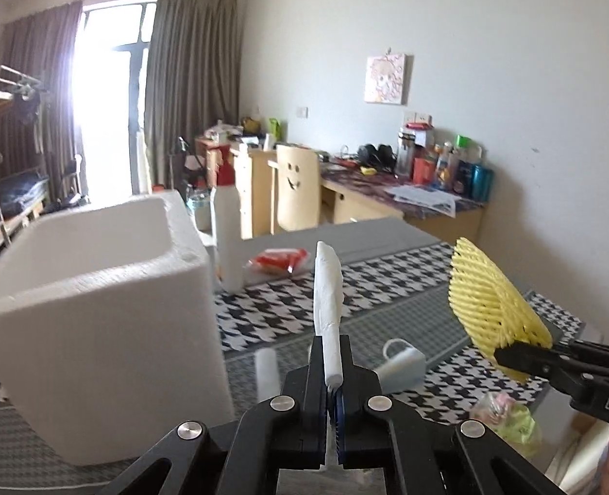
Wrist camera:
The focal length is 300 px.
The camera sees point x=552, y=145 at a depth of 80cm.
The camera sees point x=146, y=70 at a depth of 272cm.
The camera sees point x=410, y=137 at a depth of 121cm.
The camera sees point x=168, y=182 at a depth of 330cm.
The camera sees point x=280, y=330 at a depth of 34cm.
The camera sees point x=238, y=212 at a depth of 38cm.
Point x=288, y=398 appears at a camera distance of 8cm.
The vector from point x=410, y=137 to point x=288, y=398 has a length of 134cm.
